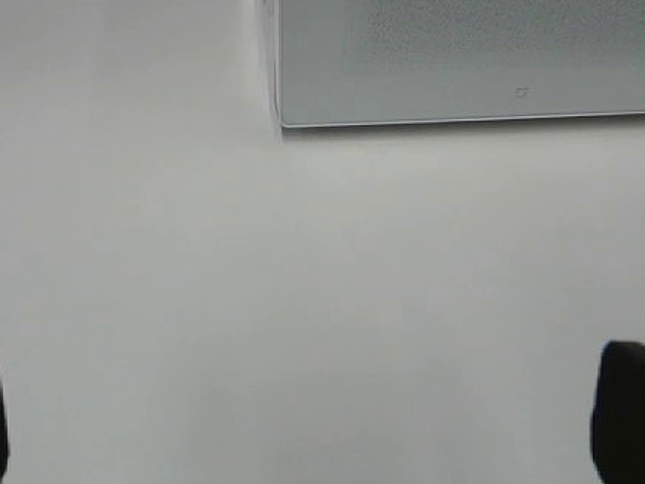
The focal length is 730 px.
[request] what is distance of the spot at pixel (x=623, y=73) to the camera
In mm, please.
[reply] About 483 millimeters.
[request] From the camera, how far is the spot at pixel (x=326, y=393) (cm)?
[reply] About 39.0 centimeters.
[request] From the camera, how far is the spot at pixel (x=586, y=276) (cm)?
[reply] About 44.0 centimeters.
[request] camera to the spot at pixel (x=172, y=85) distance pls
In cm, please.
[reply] About 55.2 centimeters.
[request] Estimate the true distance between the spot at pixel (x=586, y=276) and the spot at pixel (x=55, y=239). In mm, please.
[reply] About 322 millimeters.
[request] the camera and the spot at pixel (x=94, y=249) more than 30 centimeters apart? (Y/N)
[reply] Y.
